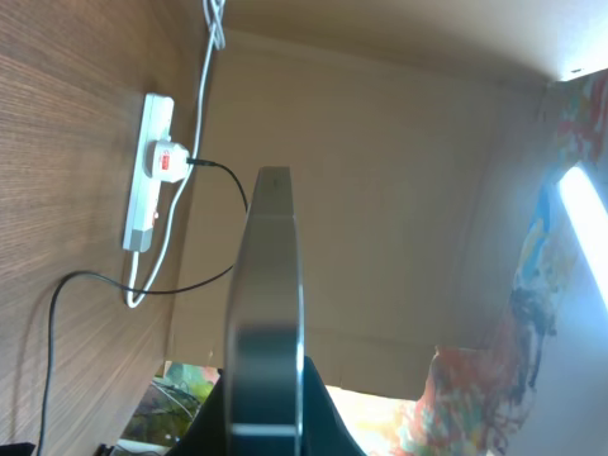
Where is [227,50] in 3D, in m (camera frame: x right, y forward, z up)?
(-0.160, 0.841, 0.369)

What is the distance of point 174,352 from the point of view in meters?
0.980

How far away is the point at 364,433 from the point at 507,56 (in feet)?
8.288

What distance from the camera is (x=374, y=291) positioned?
979 mm

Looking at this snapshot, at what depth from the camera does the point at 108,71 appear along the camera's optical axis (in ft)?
1.238

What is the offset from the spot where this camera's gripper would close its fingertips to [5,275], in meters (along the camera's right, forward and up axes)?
(-0.205, 0.182, 0.000)

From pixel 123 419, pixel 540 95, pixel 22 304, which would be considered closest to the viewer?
pixel 22 304

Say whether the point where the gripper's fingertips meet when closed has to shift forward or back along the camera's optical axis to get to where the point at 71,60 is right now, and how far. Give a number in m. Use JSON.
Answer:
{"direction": "forward", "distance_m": 0.216}

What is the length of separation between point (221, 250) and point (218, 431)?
35.60 inches

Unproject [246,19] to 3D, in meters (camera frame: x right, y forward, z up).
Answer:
(-0.115, 0.803, 0.412)

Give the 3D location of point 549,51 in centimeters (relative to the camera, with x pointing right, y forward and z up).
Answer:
(44.6, 77.8, 32.3)

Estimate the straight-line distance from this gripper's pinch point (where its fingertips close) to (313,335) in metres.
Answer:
0.911

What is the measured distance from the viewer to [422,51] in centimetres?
85.1

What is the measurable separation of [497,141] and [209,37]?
2.170 ft

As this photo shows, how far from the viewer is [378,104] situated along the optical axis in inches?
35.49

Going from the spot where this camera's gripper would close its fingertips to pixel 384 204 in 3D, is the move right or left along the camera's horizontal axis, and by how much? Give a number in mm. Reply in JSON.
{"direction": "right", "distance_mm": 188}

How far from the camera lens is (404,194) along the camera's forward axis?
94.6 centimetres

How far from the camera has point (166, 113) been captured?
513 millimetres

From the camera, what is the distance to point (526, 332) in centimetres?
269.3

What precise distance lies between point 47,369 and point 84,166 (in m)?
0.195

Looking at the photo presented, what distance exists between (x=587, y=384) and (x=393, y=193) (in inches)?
105.78

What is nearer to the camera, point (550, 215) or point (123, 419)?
point (123, 419)

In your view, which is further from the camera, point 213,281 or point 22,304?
point 213,281

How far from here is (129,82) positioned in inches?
17.11

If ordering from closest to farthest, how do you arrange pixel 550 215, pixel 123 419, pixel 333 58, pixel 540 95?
pixel 123 419 → pixel 333 58 → pixel 540 95 → pixel 550 215

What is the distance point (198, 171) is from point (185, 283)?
0.871ft
